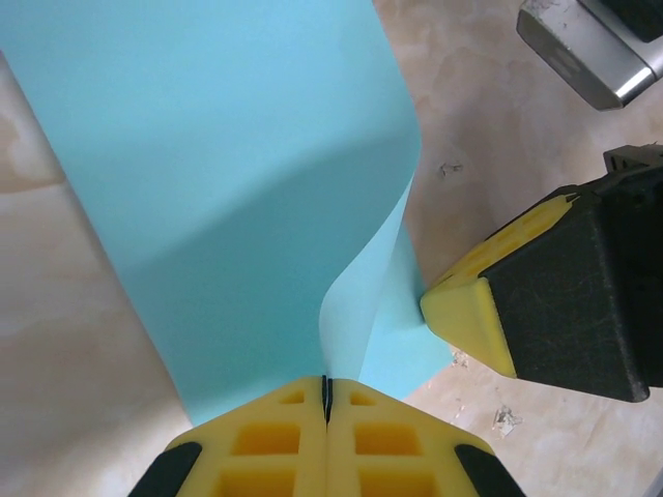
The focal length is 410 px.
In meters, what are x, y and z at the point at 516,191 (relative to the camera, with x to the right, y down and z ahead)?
(0.089, -0.028, 0.189)

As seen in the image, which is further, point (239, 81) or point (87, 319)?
point (239, 81)

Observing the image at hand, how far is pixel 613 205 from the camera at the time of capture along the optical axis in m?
0.107

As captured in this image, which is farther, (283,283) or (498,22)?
(498,22)

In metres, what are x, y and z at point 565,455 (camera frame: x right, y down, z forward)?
(0.119, 0.100, 0.199)

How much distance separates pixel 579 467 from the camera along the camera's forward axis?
0.668 ft

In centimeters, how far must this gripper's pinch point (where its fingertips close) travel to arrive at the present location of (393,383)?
7.0

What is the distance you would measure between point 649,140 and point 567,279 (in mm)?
192

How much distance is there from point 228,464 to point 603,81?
0.416 ft

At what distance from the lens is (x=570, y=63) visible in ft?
0.372

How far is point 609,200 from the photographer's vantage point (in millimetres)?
107

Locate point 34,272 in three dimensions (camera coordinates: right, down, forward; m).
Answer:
(-0.078, 0.006, 0.108)

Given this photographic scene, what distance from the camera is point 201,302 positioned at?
0.127m

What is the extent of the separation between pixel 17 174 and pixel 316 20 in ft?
0.356

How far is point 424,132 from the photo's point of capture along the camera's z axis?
0.166 metres

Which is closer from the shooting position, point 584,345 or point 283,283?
point 584,345

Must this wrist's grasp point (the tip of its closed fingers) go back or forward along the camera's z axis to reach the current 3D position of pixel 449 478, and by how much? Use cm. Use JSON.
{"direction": "back", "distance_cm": 3.8}

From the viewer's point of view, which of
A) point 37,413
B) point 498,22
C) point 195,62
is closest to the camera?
point 37,413

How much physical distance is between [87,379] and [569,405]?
0.695 ft

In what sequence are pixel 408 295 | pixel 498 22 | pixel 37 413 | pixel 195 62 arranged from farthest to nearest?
1. pixel 498 22
2. pixel 408 295
3. pixel 195 62
4. pixel 37 413

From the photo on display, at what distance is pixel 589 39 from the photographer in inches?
4.19

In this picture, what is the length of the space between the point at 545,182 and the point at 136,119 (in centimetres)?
18.1

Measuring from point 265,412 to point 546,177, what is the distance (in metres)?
0.184

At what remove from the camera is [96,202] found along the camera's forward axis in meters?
0.115

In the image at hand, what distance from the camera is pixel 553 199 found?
146 millimetres

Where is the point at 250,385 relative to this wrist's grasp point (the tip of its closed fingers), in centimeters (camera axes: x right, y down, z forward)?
(-2.5, 0.9, 3.9)

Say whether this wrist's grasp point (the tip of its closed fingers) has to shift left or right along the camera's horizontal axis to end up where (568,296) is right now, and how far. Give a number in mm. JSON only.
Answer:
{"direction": "right", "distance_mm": 67}
